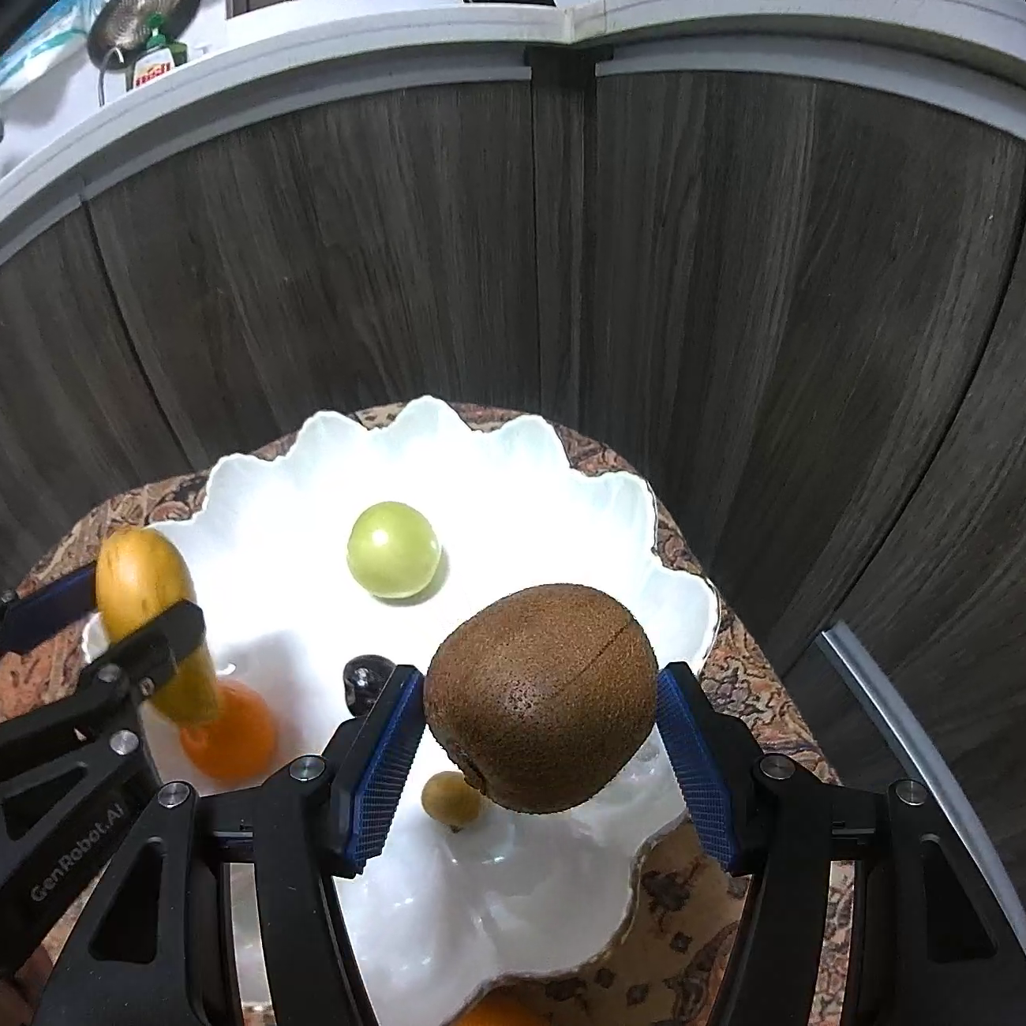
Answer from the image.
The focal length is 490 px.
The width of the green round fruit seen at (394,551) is 0.047 m.
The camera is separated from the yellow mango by 0.119 m.
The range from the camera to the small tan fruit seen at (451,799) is 0.164 m.
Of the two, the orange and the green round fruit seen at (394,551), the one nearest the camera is the orange.
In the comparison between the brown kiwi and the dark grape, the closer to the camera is the brown kiwi.
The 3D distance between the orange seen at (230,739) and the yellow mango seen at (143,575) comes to 0.085 m.
